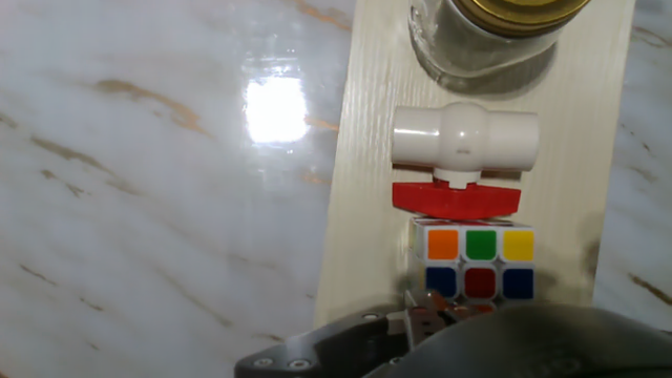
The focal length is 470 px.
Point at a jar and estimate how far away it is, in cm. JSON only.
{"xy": [475, 36], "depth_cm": 22.3}
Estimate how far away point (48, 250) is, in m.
0.418
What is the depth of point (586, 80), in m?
0.291
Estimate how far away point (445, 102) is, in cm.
28.9
